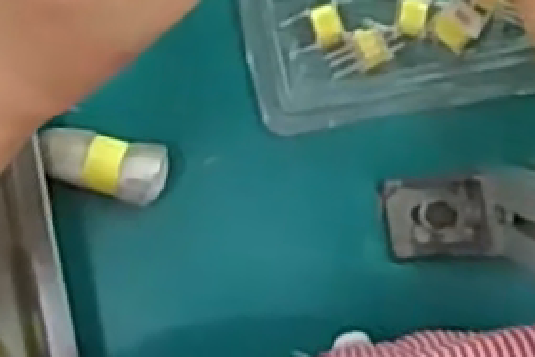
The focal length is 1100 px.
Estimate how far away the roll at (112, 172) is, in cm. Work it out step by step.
Edges: (40, 154), (168, 179)
Physical size ≈ 4.8 cm
Size in the image = sqrt((168 - 40)^2 + (179 - 154)^2) = 130 px
Depth = focal length * physical size / size in the image = 1100 * 4.8 / 130 = 40.6 cm
